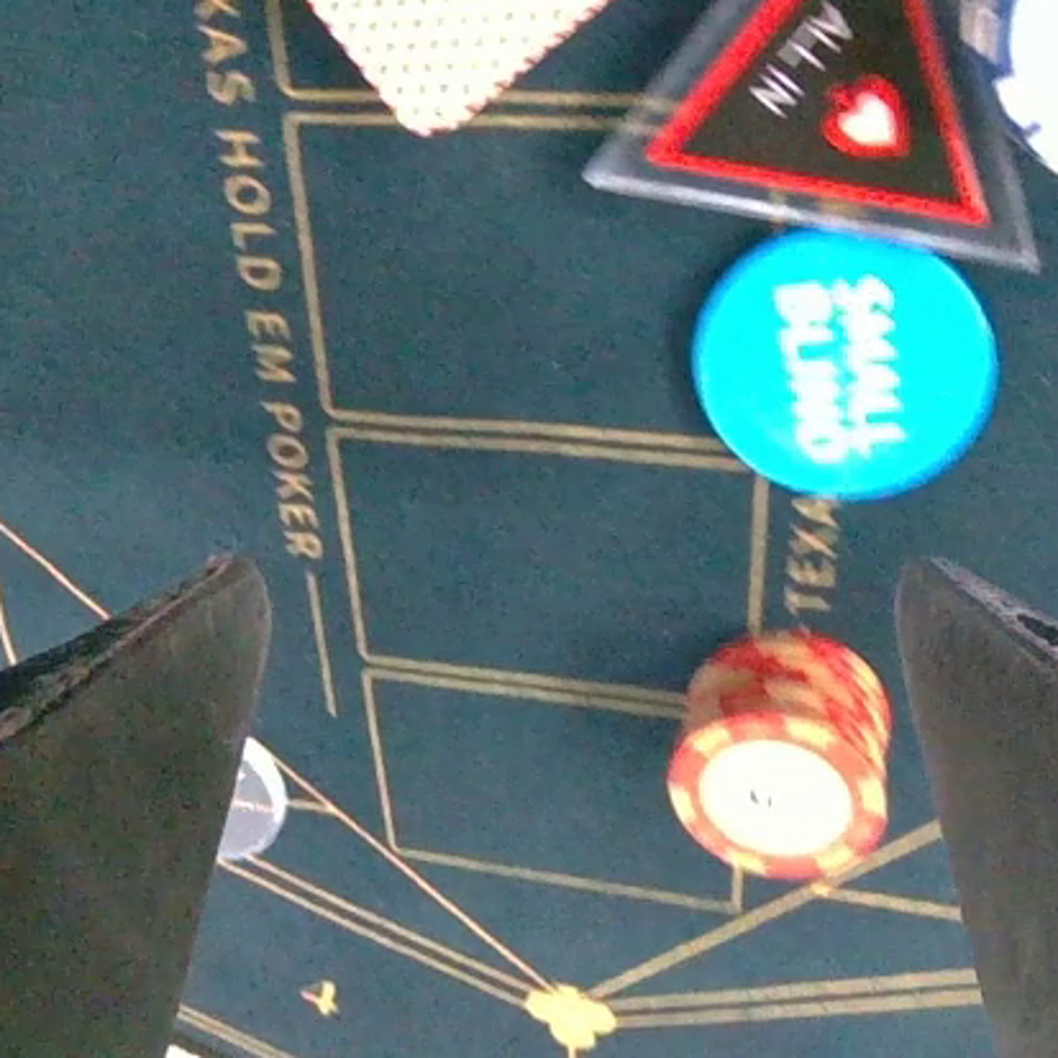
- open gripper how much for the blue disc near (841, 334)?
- Just about 0.052 m.
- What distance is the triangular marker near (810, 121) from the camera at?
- The depth is 0.168 m.
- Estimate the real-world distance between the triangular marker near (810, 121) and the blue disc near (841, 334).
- My estimate is 0.037 m.
